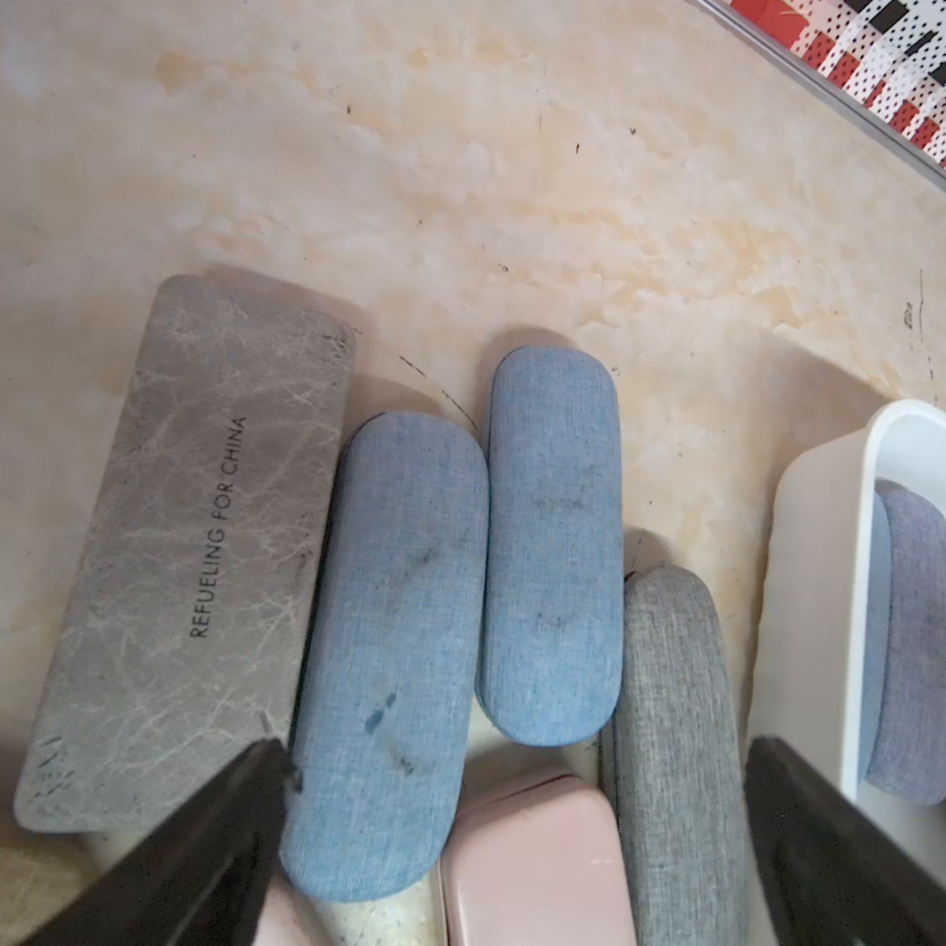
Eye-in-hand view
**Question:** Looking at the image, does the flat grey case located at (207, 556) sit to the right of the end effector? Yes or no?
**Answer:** No.

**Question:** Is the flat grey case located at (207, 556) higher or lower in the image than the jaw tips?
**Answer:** Higher.

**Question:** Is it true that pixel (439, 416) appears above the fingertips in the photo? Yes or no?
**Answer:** Yes.

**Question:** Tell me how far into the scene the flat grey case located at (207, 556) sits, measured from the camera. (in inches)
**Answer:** 6.5

